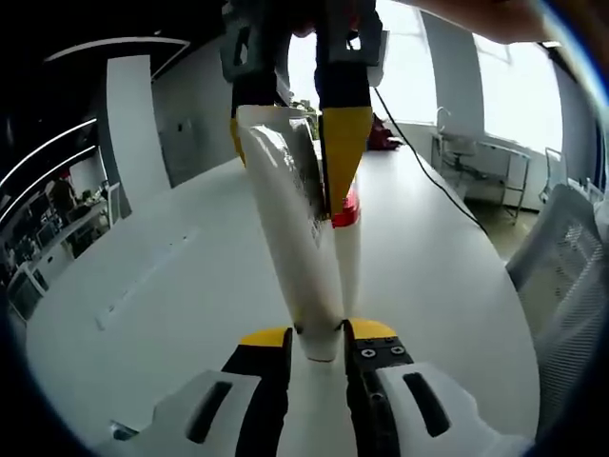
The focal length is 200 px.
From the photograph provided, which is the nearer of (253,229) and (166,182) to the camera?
(253,229)

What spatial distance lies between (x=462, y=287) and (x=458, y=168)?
2.081 m

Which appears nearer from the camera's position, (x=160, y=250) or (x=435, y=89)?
(x=160, y=250)

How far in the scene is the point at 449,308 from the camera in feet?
0.565

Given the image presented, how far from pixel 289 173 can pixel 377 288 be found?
20.0 cm

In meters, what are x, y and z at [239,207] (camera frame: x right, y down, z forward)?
(-0.177, -0.054, 0.488)

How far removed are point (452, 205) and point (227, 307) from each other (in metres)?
0.481

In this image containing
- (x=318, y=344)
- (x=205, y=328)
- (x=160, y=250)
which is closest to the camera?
(x=318, y=344)

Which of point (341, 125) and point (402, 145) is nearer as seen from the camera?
point (341, 125)

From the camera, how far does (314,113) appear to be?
0.772 metres

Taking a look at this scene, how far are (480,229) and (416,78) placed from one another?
219.0cm

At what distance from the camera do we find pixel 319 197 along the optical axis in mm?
88

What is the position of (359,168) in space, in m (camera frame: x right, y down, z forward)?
(0.175, -0.208, 0.672)

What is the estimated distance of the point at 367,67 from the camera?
6.2 cm

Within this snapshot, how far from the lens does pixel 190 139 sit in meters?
2.456

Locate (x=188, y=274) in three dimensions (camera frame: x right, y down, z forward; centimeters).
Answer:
(-19.3, 7.4, 27.6)

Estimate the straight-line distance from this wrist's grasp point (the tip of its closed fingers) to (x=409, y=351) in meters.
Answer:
0.118

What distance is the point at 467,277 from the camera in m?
0.202

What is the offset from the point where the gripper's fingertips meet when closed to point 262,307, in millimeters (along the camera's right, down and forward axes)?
(-52, 41, 93)

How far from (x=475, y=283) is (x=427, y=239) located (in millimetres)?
114

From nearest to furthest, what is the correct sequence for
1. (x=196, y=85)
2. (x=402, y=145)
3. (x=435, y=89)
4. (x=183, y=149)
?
(x=402, y=145) < (x=435, y=89) < (x=196, y=85) < (x=183, y=149)

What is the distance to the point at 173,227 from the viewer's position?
0.443 meters

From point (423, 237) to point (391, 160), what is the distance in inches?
22.89

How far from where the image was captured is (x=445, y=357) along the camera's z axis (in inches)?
5.00

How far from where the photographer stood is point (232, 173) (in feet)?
2.858

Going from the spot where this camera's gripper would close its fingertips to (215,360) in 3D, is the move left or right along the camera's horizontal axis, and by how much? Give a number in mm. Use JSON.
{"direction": "left", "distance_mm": 92}

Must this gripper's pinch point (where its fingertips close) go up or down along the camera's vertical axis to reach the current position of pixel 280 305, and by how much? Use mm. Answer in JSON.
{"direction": "down", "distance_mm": 37}
